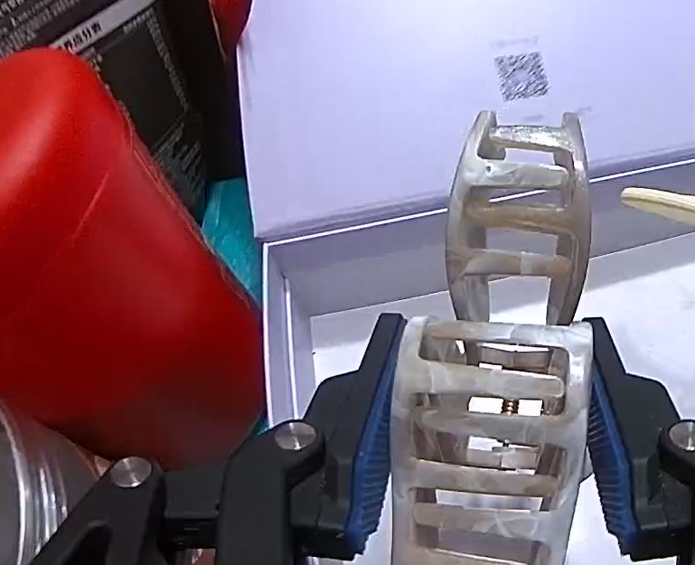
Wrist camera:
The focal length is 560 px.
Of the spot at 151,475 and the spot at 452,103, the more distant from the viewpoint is the spot at 452,103.
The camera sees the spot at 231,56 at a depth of 22.3cm.
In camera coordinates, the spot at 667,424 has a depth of 7.8cm.
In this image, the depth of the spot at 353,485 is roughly 8.1cm.
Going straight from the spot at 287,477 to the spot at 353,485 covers 1.0cm.
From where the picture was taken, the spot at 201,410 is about 19.7cm away.
